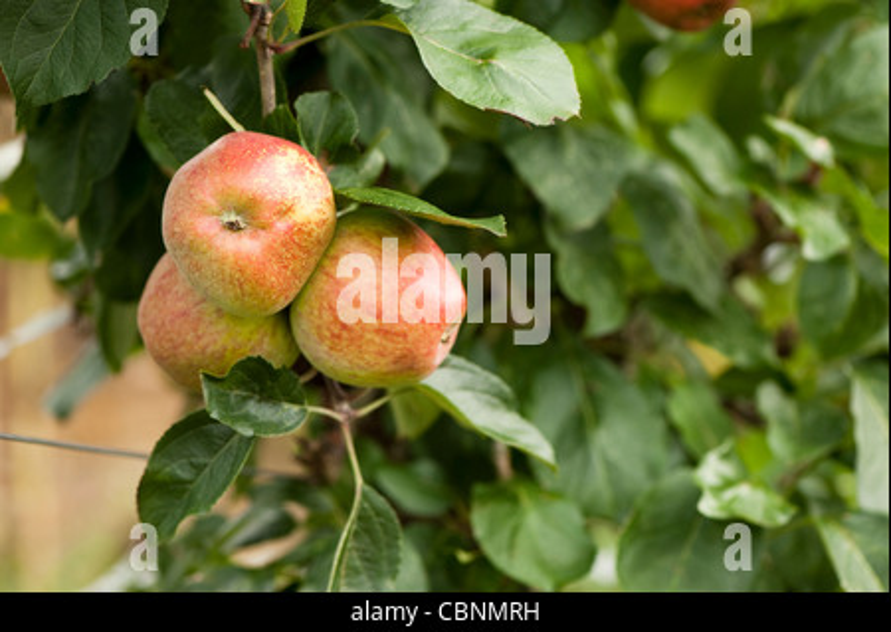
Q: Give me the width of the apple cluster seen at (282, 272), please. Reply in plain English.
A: Maybe 12.4 cm.
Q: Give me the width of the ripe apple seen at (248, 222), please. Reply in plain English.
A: Maybe 7.0 cm.
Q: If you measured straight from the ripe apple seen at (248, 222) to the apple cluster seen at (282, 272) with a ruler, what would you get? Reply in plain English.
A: Estimated: 2.3 cm.
